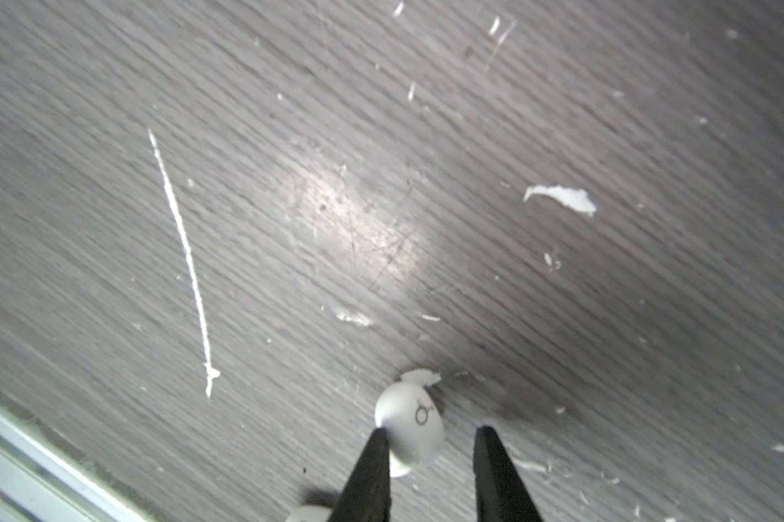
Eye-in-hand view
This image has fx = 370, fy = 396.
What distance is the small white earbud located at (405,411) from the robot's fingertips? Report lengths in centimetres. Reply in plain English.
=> Around 1.0 cm, I'd say.
